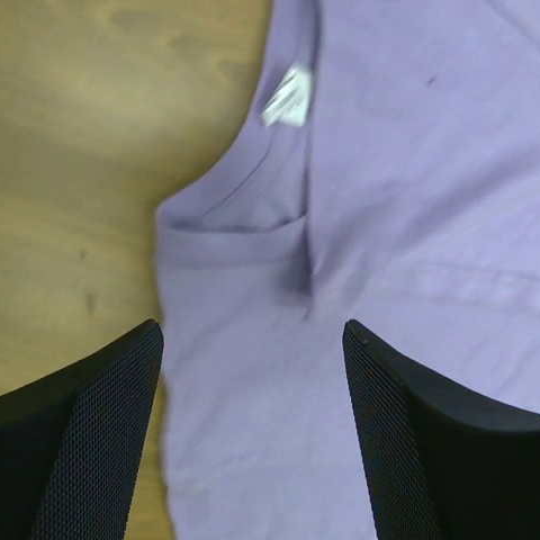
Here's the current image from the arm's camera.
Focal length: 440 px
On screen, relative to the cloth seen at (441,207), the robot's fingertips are lower.
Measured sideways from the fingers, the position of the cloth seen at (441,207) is 10 cm to the right.
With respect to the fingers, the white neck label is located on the right.
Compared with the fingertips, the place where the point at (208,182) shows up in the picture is higher.
